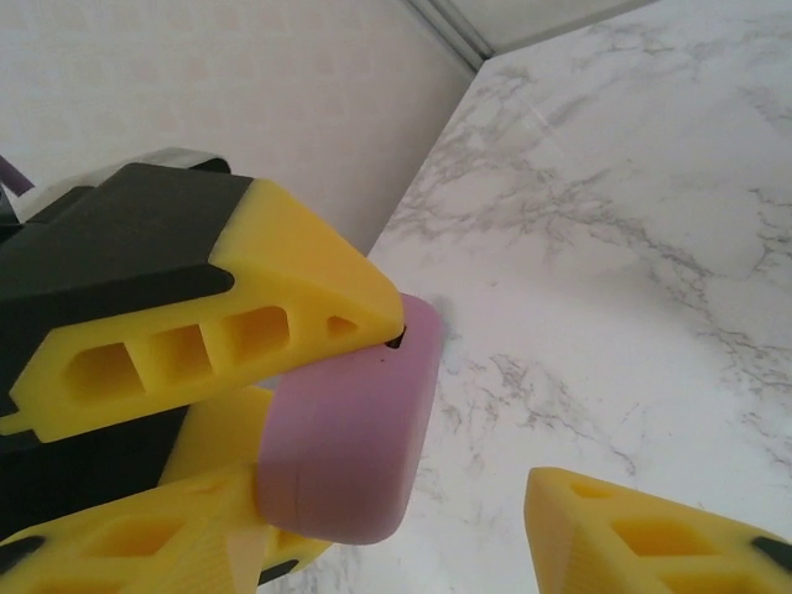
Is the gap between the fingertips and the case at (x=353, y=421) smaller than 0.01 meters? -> No
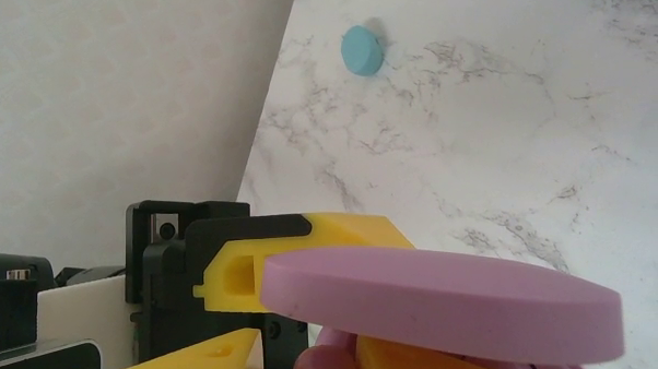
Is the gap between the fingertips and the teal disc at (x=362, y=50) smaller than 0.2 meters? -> No
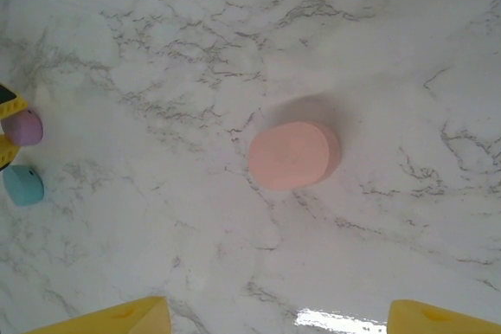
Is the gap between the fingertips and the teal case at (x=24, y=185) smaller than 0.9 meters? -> Yes
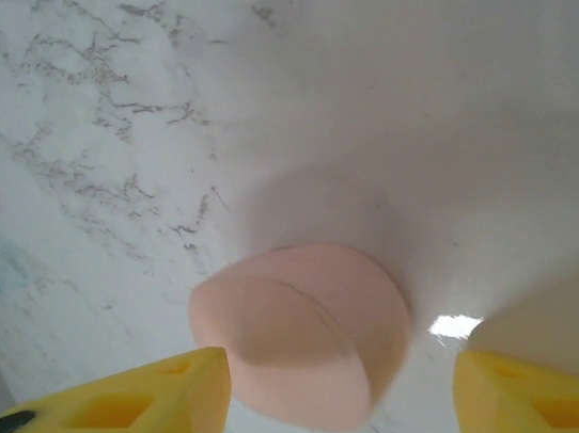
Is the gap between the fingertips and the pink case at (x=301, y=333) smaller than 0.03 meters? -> Yes
